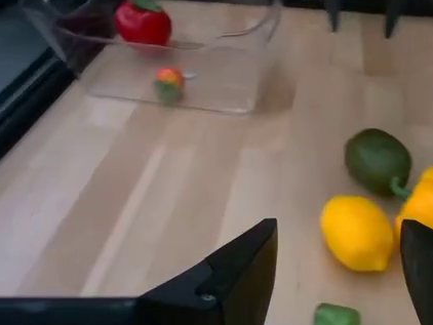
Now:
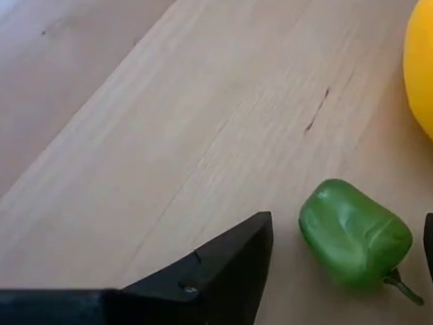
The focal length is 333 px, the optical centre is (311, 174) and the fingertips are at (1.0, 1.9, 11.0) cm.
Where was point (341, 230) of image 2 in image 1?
[331, 323]
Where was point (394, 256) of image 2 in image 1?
[357, 323]
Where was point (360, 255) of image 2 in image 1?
out of view
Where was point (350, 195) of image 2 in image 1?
[330, 307]
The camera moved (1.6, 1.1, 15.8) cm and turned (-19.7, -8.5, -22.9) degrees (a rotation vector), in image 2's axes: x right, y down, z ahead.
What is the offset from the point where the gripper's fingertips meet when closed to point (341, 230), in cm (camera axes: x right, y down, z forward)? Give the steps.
Match in image 1: (331, 323)
Lens distortion: small, but the shift is too small to rely on once the turn is undone
Estimated depth ≈ 10.2 cm
Right of the camera = (x − centre x) × depth ÷ focal length = (341 − 311) × 10.2 ÷ 333 = 0.9 cm
Down from the camera = (y − centre y) × depth ÷ focal length = (230 − 174) × 10.2 ÷ 333 = 1.7 cm
Offset = (right, down, depth) − fingertips = (0.9, 1.7, 10.2) − (1.0, 1.9, 11.0) = (-0.1, -0.2, -0.8) cm
Would the fingertips close on that exact spot? yes
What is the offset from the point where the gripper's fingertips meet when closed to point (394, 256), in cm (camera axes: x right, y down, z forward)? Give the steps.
Match in image 1: (357, 323)
Lens distortion: small
Corrected for the turn = (357, 323) rotated by (19.7, 8.5, 22.9) degrees = (365, 219)
Parallax in y = 219 − 256 = -37 px
Pixels from centre = 219 − 174 = 45 px
Depth = (focal length × move down − pixels from centre × move ahead) ÷ parallax = (333 × 1.1 − 45 × 15.8) ÷ (-37) = (366.3 − 711) ÷ (-37) = -344.7 ÷ (-37) = 9.3 cm
Right of the camera = (x − centre x) × depth ÷ focal length = (394 − 311) × 9.3 ÷ 333 = 2.3 cm
Down from the camera = (y − centre y) × depth ÷ focal length = (256 − 174) × 9.3 ÷ 333 = 2.3 cm
Offset = (right, down, depth) − fingertips = (2.3, 2.3, 9.3) − (1.0, 1.9, 11.0) = (1.3, 0.4, -1.7) cm
Would the fingertips close on that exact spot? yes
